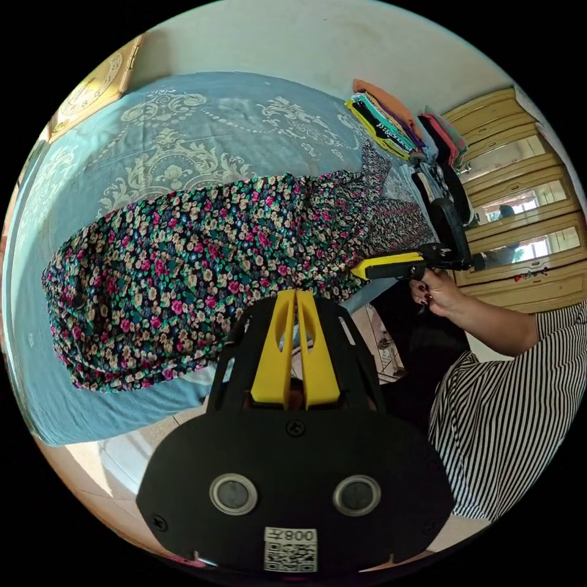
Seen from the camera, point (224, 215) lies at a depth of 24.2 cm.
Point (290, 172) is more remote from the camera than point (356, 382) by 26.2 cm.
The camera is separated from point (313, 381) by 6.8 cm.
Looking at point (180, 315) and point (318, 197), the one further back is point (318, 197).
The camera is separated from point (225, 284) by 23.5 cm.
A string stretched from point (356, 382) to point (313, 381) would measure 1.8 cm.
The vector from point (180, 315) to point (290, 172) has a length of 36.2 cm.
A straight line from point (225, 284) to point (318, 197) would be 26.5 cm long.
